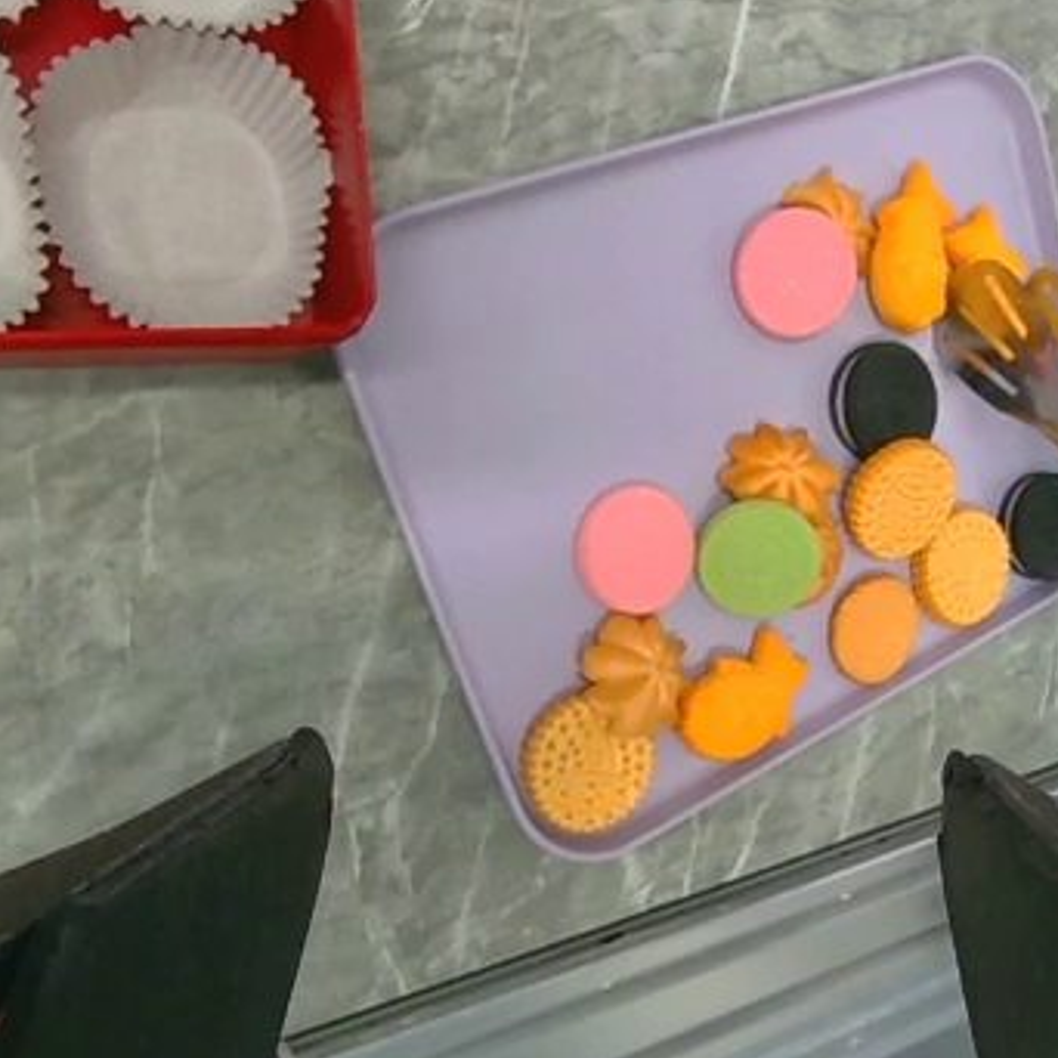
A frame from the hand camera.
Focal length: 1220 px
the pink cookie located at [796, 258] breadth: 4.5 centimeters.
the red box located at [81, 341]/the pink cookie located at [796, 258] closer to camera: The red box.
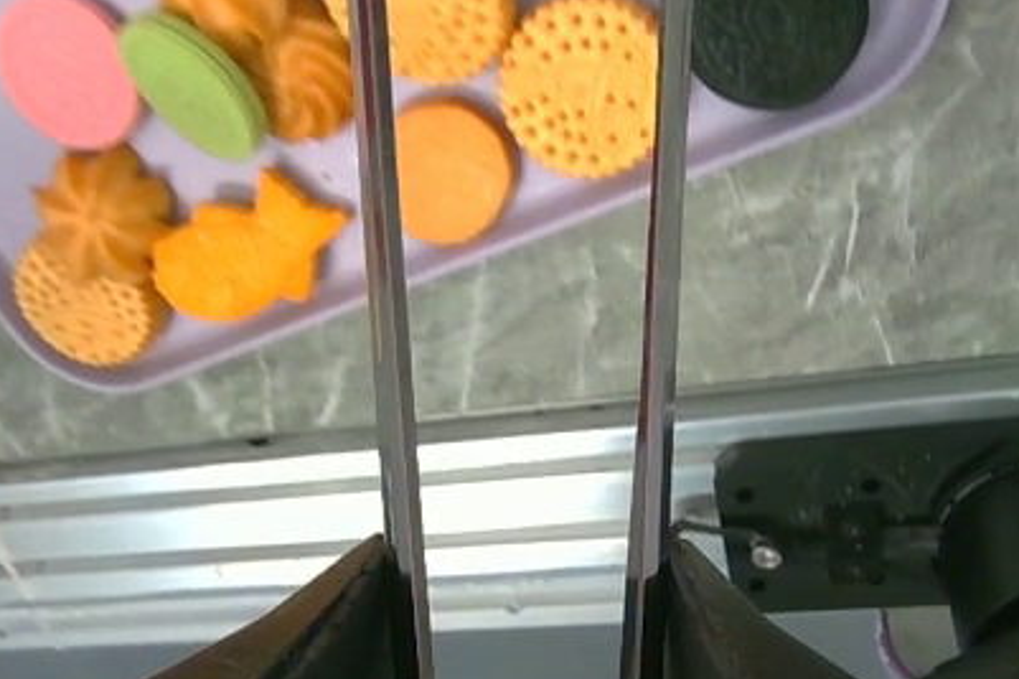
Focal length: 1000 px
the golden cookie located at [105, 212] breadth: 3.8 centimeters.
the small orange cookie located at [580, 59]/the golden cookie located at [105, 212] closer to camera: The small orange cookie.
